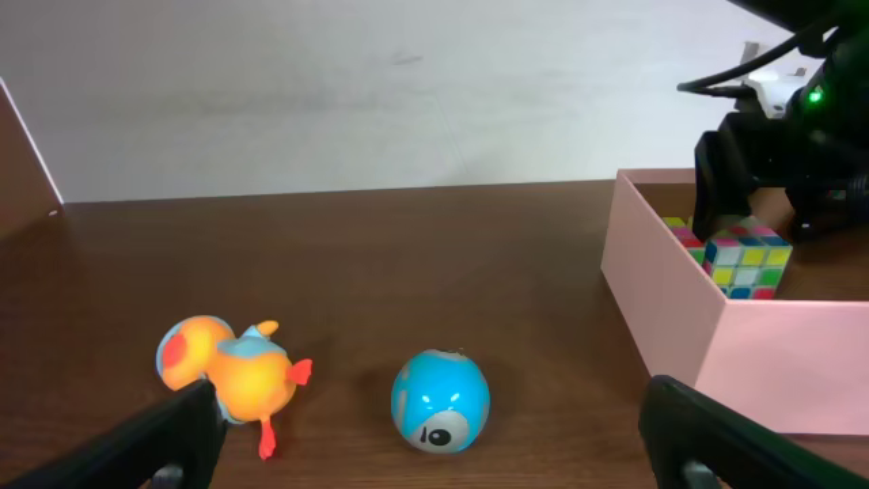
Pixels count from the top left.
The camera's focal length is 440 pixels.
1. Compute the depth of the orange toy located at (x=246, y=366) in camera coordinates. (in inches) Format: JSON
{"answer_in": 10.7}
2. Tell me how far the end effector's fingertips are from the ball located at (x=439, y=387). (in inches) Format: JSON
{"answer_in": 6.1}
3. how far left-right is the orange toy located at (x=246, y=366) relative to the hand
(in inches) Format: JSON Use signs: + is right.
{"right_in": -4.6}
